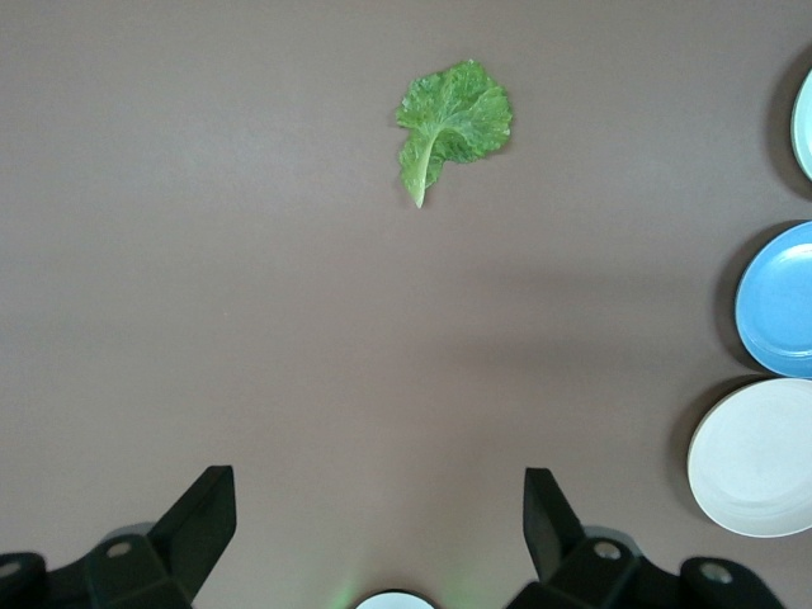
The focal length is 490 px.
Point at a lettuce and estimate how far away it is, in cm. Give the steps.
Position in the image: (454, 113)
Opposite edges: (399, 157), (497, 83)
Size in the image = sqrt((497 - 399)^2 + (157 - 83)^2) = 123 px
Physical size ≈ 13.8 cm
Distance from the camera = focal length * physical size / size in the image = 490 * 13.8 / 123 = 55.0 cm
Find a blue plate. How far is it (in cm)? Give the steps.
Position in the image: (774, 298)
Opposite edges: (773, 240), (773, 371)
Size in the image = 371 - 240 = 131 px
Physical size ≈ 16.4 cm
Distance from the camera = focal length * physical size / size in the image = 490 * 16.4 / 131 = 61.3 cm
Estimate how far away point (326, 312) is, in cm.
63.5
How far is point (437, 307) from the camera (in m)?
0.63
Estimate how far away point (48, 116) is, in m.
0.59
